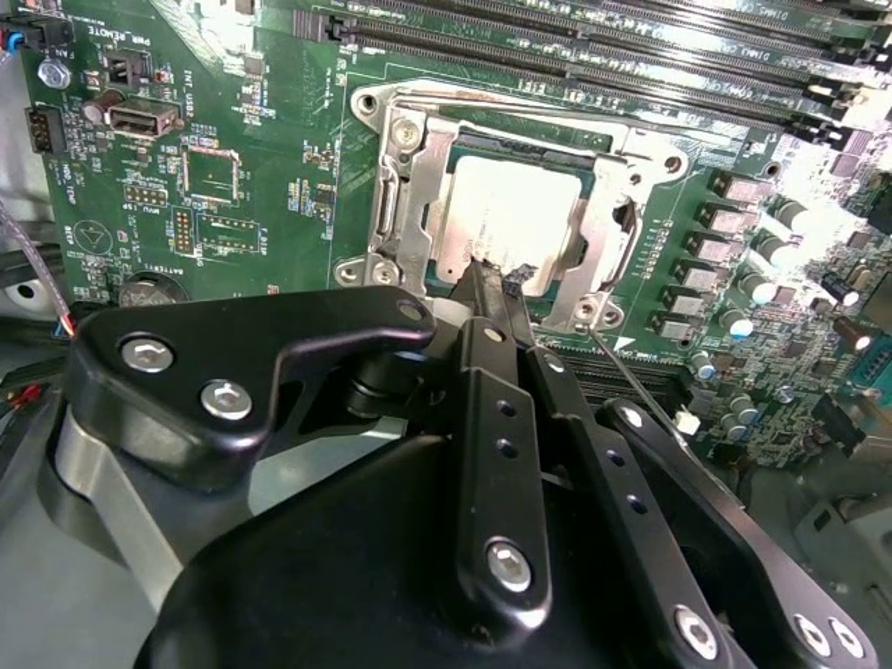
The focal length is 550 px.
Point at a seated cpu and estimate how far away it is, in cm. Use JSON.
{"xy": [510, 209], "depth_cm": 16.8}
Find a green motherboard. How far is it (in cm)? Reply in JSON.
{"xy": [239, 209], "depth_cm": 17.6}
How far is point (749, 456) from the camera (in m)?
0.238
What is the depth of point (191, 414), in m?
0.068
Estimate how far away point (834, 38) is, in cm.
14.7
